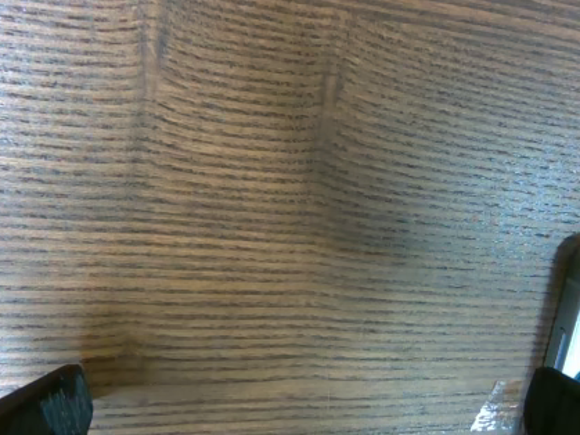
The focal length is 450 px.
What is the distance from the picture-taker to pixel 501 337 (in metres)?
0.123

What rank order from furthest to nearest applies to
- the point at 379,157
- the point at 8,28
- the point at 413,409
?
the point at 413,409, the point at 379,157, the point at 8,28

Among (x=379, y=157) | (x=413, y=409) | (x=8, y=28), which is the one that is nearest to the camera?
(x=8, y=28)

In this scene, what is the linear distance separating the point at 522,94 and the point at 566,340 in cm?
7.0

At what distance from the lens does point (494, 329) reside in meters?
0.122

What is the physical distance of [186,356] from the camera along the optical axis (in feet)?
0.344

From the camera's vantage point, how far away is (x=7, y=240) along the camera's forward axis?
9.1cm

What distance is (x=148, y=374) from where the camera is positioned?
10.4cm

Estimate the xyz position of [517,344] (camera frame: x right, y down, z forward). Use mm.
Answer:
(66, 37, 125)

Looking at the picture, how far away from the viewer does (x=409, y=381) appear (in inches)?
4.73

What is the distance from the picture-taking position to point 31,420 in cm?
7.6

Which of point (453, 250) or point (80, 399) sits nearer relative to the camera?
point (80, 399)

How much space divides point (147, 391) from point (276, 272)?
41mm

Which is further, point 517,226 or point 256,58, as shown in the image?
point 517,226

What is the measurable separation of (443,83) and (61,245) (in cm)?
8.9

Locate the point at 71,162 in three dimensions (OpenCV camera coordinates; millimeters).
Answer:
(-42, -11, 89)

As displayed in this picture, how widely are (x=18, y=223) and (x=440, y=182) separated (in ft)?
0.301

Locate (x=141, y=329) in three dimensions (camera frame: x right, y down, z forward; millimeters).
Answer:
(-33, 25, 101)

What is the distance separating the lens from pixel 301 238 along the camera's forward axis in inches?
4.06

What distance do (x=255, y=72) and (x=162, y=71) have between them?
0.059 ft

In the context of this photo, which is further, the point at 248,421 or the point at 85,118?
the point at 248,421

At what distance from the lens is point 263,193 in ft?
0.324

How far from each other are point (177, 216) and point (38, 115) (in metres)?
0.032
